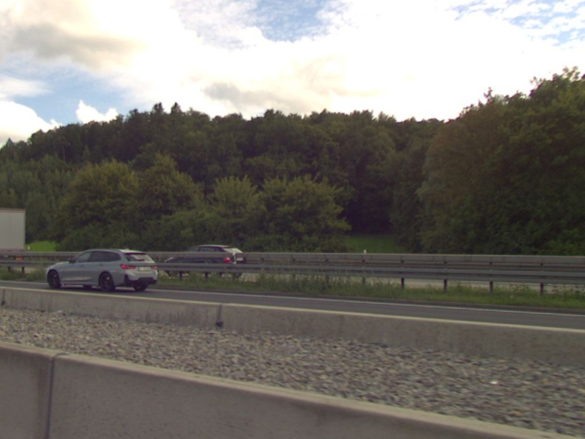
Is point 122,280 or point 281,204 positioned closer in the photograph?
point 122,280

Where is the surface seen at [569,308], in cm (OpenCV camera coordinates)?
(686, 219, 1816)

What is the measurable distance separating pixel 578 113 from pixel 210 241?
24311mm

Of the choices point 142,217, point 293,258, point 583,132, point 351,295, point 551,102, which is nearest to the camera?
point 351,295

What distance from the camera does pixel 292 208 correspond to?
4888 centimetres

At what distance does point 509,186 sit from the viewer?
1471 inches

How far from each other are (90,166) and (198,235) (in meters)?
18.4

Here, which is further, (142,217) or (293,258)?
(142,217)

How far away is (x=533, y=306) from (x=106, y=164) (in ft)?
160

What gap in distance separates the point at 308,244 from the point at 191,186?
14.2 metres

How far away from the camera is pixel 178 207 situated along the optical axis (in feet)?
176

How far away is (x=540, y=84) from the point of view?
3677 cm

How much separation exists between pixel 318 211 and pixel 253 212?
4483mm

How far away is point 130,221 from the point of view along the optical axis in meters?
54.4

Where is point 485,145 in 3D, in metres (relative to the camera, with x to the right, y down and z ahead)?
(10.24, -3.85, 38.54)

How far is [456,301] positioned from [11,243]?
31587 millimetres

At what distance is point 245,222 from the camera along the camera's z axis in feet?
154

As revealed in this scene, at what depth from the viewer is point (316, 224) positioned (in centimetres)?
4750

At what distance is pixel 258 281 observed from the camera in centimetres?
2538

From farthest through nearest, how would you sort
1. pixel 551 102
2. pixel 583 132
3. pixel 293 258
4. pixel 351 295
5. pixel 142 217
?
pixel 142 217 → pixel 551 102 → pixel 583 132 → pixel 293 258 → pixel 351 295

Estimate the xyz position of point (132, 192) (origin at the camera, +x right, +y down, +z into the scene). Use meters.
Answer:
(-13.59, -2.17, 55.41)

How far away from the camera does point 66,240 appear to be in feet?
195

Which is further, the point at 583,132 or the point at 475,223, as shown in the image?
the point at 475,223
